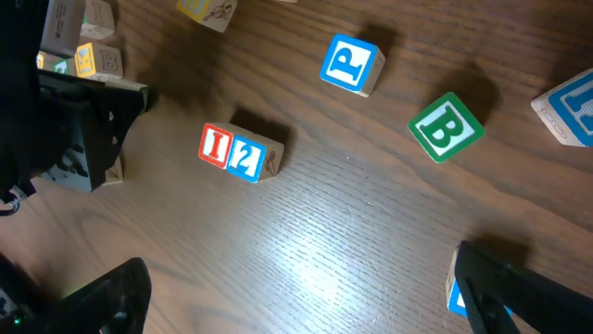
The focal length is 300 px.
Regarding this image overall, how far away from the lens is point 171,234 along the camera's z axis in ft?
1.03

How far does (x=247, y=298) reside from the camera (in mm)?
280

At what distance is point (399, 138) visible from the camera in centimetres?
20.7

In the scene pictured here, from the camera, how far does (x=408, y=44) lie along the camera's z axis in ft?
0.65

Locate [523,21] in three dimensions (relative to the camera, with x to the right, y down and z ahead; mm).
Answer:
(132, -82, 170)

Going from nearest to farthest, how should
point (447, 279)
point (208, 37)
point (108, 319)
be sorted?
point (108, 319)
point (447, 279)
point (208, 37)

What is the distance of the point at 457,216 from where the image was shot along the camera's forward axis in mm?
196

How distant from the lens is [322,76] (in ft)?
0.64

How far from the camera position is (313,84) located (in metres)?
0.23

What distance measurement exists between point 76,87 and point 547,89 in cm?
29.3

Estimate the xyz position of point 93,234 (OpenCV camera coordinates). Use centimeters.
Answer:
(-25.3, 8.7, 37.6)

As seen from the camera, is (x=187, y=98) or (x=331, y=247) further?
(x=187, y=98)

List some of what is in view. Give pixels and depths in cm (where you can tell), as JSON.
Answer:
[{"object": "blue-edged cube", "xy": [452, 296]}, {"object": "blue cube", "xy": [566, 106], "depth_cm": 14.4}]

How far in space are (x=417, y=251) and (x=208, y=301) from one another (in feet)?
0.69

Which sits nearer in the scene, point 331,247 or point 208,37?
point 331,247

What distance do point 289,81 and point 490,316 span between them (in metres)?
0.20

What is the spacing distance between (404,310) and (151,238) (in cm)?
26.3

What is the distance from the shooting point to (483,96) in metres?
0.18
